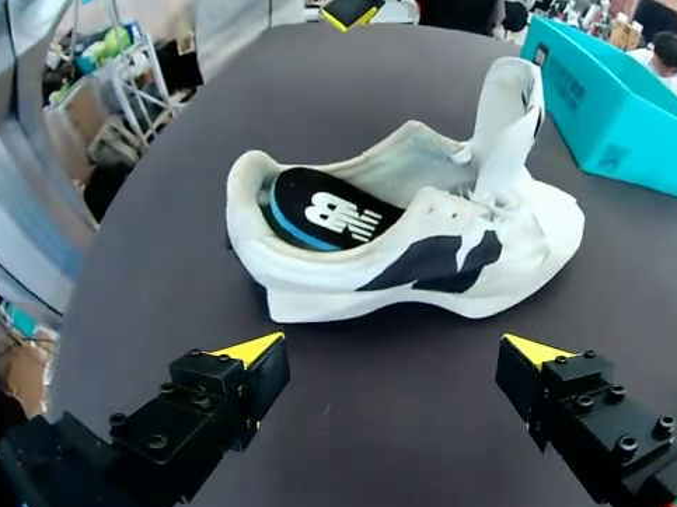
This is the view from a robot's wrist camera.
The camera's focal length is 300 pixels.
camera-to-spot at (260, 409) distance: 8.9 cm.
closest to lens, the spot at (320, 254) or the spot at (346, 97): The spot at (320, 254).
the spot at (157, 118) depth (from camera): 168.3 cm.
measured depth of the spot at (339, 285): 17.4 cm.
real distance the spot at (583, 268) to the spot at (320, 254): 25.8 cm.
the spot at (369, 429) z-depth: 18.1 cm.
